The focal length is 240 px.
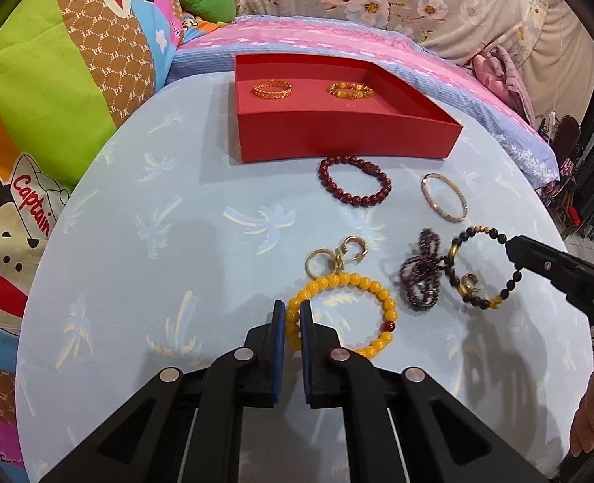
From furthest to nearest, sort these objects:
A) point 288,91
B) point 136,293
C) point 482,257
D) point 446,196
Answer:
point 288,91 > point 446,196 > point 482,257 > point 136,293

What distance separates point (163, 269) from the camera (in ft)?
0.464

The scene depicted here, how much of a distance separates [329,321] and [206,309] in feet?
0.238

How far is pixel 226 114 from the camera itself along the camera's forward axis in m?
0.256

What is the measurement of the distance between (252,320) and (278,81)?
0.339 m

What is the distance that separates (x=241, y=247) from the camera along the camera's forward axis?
0.514 feet

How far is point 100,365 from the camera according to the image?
98 mm

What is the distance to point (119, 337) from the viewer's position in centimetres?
11.2

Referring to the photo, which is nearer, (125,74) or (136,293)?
(136,293)

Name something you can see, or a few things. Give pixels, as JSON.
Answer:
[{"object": "yellow bead bracelet", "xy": [342, 314]}]

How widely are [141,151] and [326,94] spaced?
0.863 ft

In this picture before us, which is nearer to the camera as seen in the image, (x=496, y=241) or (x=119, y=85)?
(x=496, y=241)

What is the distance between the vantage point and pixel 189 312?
0.128 metres

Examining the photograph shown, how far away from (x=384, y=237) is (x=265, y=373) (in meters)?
0.136

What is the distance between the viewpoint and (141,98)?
0.921 ft

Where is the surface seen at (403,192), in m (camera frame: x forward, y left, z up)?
(0.202, -0.097, 0.044)

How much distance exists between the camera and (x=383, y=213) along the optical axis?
0.185m

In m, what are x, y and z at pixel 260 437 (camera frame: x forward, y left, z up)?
(0.094, 0.018, -0.101)
